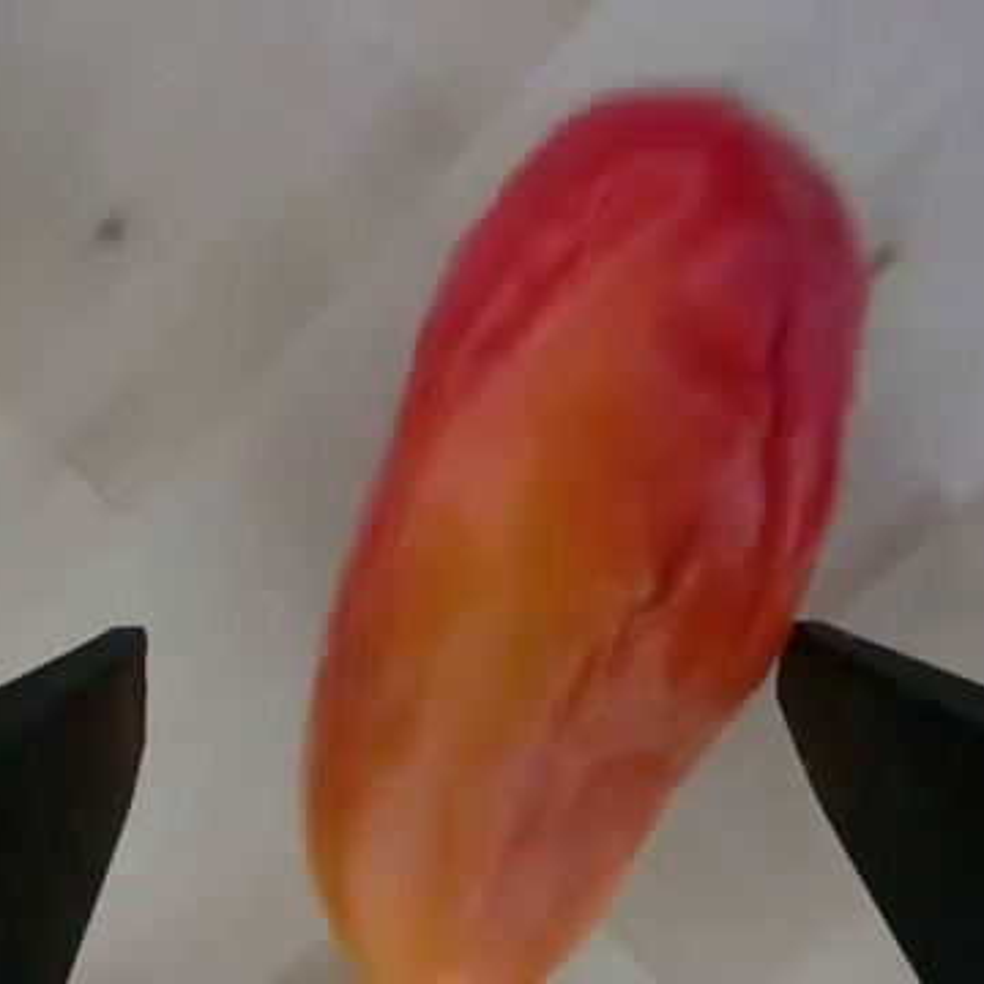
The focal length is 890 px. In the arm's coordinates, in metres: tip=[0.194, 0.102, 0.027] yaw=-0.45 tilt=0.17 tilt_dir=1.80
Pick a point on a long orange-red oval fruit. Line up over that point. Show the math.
Long orange-red oval fruit: pixel (599, 507)
Going straight down, the gripper lands at: (460, 655)
Offset right in the picture ≈ 0.014 m
Offset up in the picture ≈ 0.022 m
Picture right, in the arm's axes = (cos(yaw), sin(yaw)) = (cos(-0.45), sin(-0.45)) = (0.900, -0.435)
Picture up, in the arm's axes = (-sin(yaw), cos(yaw)) = (0.435, 0.900)
Move = offset right · picture right + offset up · picture up = 0.014 · (0.900, -0.435) + 0.022 · (0.435, 0.900) = (0.022, 0.014) m
Target = tip + move = (0.194, 0.102) + (0.022, 0.014) = (0.216, 0.116) m
Length of the move = √(0.022² + 0.014²) = 0.026 m
Already lined up (within 0.02 m)? 0.026 ≥ 0.02, so no
